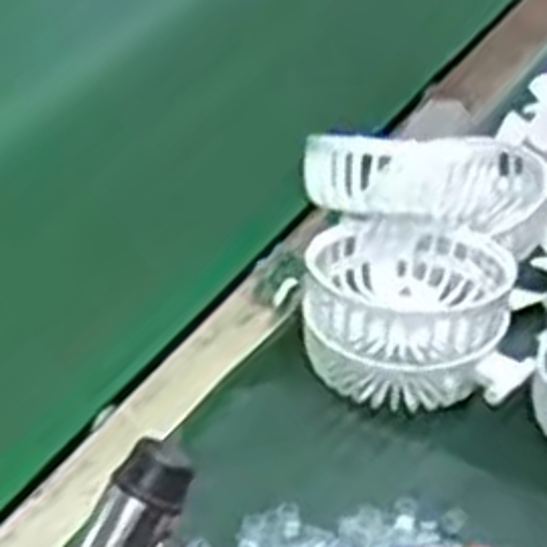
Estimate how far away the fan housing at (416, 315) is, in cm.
59.1
